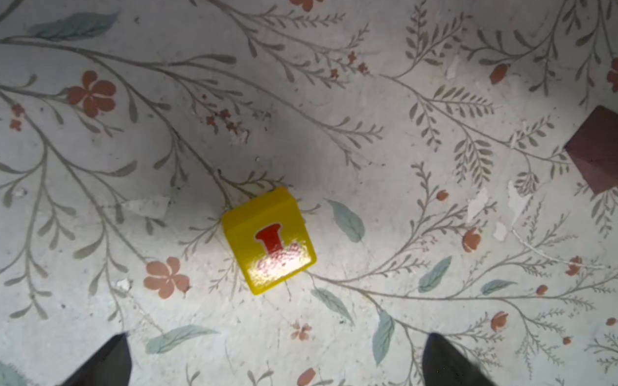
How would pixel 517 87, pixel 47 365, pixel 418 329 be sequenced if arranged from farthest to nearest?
pixel 418 329, pixel 517 87, pixel 47 365

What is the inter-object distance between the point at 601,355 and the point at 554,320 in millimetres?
60

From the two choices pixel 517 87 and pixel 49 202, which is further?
pixel 517 87

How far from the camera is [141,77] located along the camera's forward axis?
0.114 meters

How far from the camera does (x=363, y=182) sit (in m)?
0.157

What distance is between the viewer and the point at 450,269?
189 millimetres

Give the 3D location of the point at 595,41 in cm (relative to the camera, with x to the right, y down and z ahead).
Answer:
(14.5, -7.3, 18.0)

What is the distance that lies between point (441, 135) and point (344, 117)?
5.2 cm

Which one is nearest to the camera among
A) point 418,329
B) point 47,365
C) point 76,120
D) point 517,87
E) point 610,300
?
point 76,120

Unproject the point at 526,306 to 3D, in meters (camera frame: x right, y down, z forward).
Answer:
(0.127, 0.061, 0.216)

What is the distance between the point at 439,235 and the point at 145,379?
0.154 m

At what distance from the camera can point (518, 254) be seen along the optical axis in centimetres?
20.2

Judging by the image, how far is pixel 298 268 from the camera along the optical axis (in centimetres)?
13.5

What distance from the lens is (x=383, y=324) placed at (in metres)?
0.183

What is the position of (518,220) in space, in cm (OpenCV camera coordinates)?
(11.3, 1.3, 19.6)

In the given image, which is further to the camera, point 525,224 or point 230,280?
point 525,224

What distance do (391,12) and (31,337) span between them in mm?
193

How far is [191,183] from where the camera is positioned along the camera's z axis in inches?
5.14

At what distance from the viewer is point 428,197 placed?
17.1 centimetres

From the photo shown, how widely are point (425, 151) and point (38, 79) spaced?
16.1 cm

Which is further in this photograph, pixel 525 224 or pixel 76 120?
pixel 525 224

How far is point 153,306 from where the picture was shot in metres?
0.139

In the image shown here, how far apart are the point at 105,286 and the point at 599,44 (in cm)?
26.1
